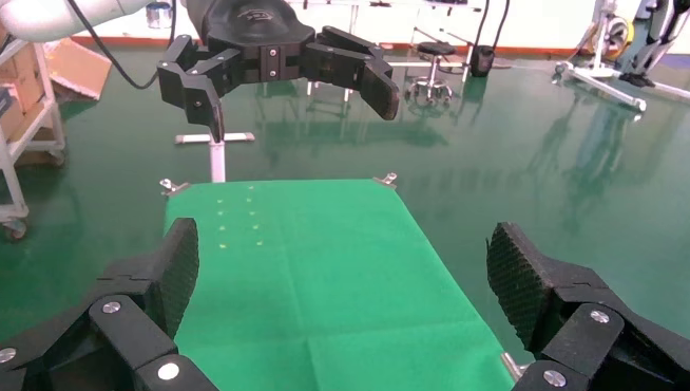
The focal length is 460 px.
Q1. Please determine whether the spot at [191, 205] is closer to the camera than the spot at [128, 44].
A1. Yes

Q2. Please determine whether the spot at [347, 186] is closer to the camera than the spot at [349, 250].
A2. No

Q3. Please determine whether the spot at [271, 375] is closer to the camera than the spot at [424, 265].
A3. Yes

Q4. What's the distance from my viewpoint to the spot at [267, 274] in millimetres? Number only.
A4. 887

